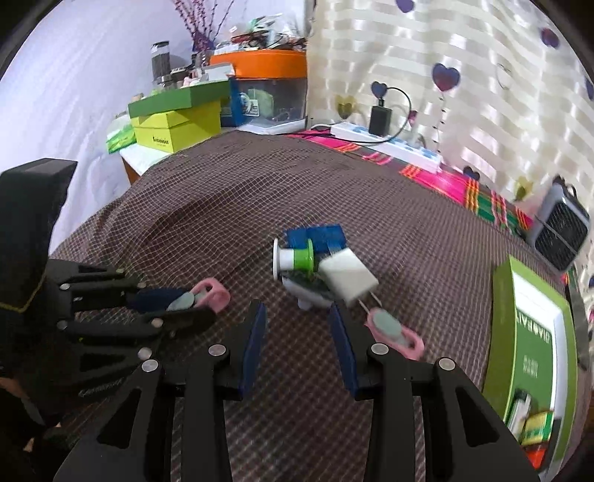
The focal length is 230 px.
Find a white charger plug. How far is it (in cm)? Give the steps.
Position in the image: (347, 278)
Opposite edges: (328, 255), (364, 295)
Apparent size = √((364 − 328)² + (295 − 255)²) = 54 px
Physical size ≈ 4.2 cm
Depth = focal length × physical size ÷ apparent size = 230 × 4.2 ÷ 54 = 17.9 cm
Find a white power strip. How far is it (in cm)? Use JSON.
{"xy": [390, 142], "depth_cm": 40.8}
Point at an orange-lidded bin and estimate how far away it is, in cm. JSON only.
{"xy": [267, 74], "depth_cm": 42.3}
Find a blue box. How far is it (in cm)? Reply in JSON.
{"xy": [319, 237], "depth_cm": 20.3}
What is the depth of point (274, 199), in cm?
27.5
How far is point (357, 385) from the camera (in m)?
0.064
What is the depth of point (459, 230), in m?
0.248
